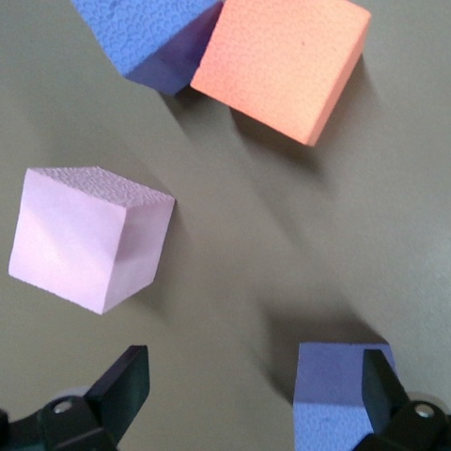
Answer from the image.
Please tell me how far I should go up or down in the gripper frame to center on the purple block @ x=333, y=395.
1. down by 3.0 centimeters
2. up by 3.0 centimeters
1. down by 3.0 centimeters

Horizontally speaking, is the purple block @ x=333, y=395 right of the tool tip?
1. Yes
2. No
1. Yes

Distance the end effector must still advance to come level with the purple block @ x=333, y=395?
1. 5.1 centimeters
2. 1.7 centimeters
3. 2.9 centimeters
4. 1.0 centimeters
3. 2.9 centimeters

